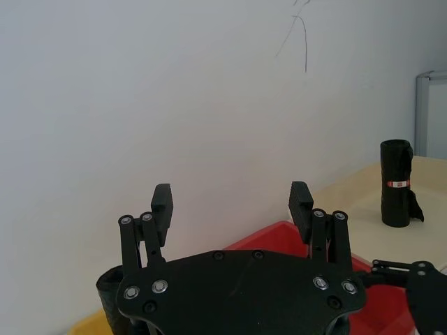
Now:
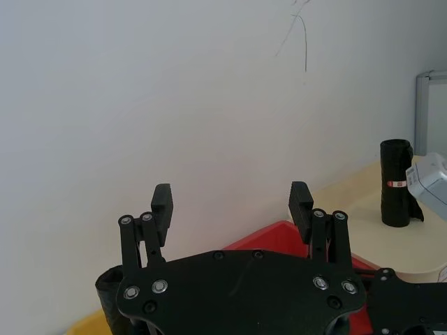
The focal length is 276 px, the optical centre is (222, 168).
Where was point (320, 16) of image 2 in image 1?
[320, 16]
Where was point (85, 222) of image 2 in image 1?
[86, 222]
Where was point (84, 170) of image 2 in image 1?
[84, 170]
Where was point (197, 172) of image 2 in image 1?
[197, 172]
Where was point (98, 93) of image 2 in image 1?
[99, 93]
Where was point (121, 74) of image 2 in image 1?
[122, 74]
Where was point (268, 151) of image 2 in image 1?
[268, 151]
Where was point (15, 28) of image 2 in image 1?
[16, 28]
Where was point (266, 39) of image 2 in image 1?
[266, 39]
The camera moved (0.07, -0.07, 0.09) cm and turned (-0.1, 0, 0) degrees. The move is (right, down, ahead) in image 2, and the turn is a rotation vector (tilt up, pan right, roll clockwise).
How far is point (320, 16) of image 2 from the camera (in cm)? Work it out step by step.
Match in image 1: (320, 16)
Lens distortion: small
With the camera's turn undone = (320, 16) rotated by (0.1, 0, 0) degrees = (320, 15)
Parallax in y = 15 − 16 = -1 px, too small to triangulate
Depth by eye ≈ 54.6 cm
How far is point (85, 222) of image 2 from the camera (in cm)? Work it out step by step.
Match in image 1: (86, 222)
Lens distortion: small
With the camera's turn undone = (86, 222) rotated by (0.1, 0, 0) degrees = (86, 222)
Parallax in x = 86 − 85 = 1 px, too small to triangulate
Depth by eye ≈ 40.9 cm
